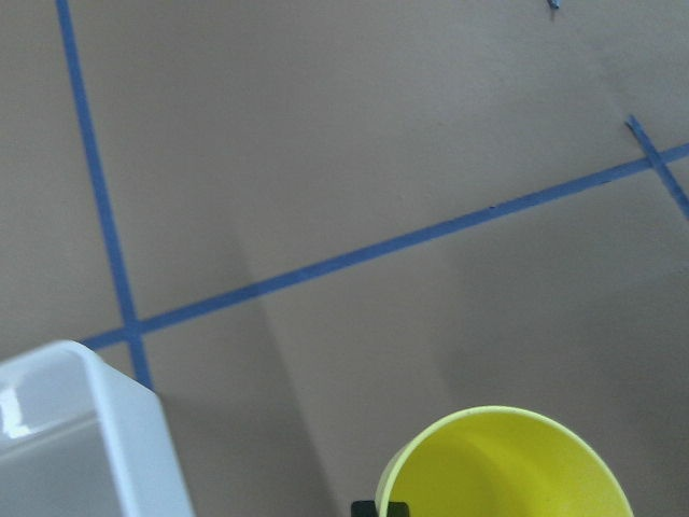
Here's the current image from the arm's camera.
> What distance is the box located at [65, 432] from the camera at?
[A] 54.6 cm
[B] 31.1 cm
B
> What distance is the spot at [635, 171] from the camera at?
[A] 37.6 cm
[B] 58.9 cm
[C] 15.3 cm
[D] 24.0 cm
A
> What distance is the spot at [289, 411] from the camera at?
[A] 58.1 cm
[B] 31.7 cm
B
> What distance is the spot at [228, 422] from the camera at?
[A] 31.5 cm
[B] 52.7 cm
A
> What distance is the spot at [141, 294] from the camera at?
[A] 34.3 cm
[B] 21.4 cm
A
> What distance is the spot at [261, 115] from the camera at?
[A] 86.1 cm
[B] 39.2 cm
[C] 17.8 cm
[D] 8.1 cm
B
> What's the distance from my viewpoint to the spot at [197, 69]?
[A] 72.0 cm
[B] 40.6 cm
B
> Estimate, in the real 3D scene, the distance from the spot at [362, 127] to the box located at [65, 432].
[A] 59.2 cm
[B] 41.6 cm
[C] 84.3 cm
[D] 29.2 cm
D
